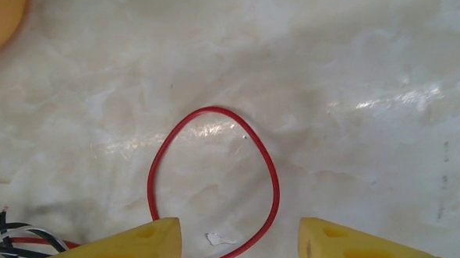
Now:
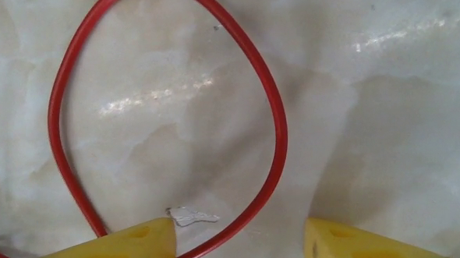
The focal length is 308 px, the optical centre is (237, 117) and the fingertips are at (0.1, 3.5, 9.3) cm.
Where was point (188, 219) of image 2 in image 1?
[217, 241]
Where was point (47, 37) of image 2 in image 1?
[152, 130]
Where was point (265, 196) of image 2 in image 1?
[266, 228]
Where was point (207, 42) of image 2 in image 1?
[240, 144]
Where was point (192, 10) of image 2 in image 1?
[234, 127]
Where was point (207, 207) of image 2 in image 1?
[229, 235]
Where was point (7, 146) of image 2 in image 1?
[114, 188]
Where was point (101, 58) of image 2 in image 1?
[182, 145]
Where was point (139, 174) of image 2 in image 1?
[193, 211]
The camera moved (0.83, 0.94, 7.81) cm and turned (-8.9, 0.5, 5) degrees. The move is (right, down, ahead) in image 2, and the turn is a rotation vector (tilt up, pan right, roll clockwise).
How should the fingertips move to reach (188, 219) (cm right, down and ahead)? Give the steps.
Match in image 1: (217, 241)
Lens distortion: small
Without the rotation = (217, 241) rotated by (8.9, -0.5, -5) degrees = (224, 190)
Disparity in x = 224 - 188 = 36 px
Pixels from centre = 224 - 237 = -13 px
Depth = (focal length * move right - pixels from centre * move ahead) / disparity = (308 * 0.83 - (-13) * 7.81) / 36 = (255.64 - (-101.53)) / 36 = 357.17 / 36 = 9.9 cm
Right of the camera = (x - centre x) * depth / focal length = (188 - 237) * 9.9 / 308 = -1.6 cm
Down from the camera = (y - centre y) * depth / focal length = (219 - 117) * 9.9 / 308 = 3.3 cm
From the fingertips = (right, down, depth) - fingertips = (-1.6, 3.3, 9.9) - (0.1, 3.5, 9.3) = (-1.7, -0.2, 0.6) cm
Would closing now pinch that exact spot? maybe
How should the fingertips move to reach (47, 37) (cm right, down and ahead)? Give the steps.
Match in image 1: (152, 130)
Lens distortion: small
Without the rotation = (152, 130) rotated by (8.9, -0.5, -5) degrees = (148, 90)
Disparity in x = 148 - 47 = 101 px
Pixels from centre = 148 - 237 = -89 px
Depth = (focal length * move right - pixels from centre * move ahead) / disparity = (308 * 0.83 - (-89) * 7.81) / 101 = (255.64 - (-695.09)) / 101 = 950.73 / 101 = 9.4 cm
Right of the camera = (x - centre x) * depth / focal length = (47 - 237) * 9.4 / 308 = -5.8 cm
Down from the camera = (y - centre y) * depth / focal length = (37 - 117) * 9.4 / 308 = -2.4 cm
From the fingertips = (right, down, depth) - fingertips = (-5.8, -2.4, 9.4) - (0.1, 3.5, 9.3) = (-5.9, -5.9, 0.1) cm
Would closing now pinch that exact spot? no
